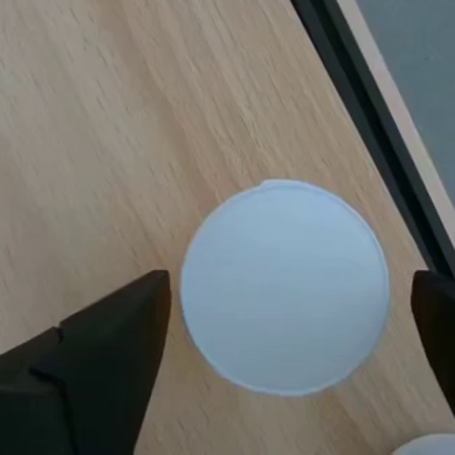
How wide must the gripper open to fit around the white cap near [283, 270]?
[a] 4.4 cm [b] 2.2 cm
[a] 4.4 cm
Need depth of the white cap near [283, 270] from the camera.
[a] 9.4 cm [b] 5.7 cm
[a] 9.4 cm
